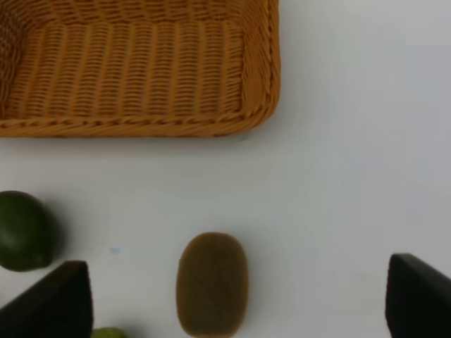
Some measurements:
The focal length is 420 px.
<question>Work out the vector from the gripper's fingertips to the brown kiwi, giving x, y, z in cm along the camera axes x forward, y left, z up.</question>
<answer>(18.6, 1.4, -4.6)</answer>
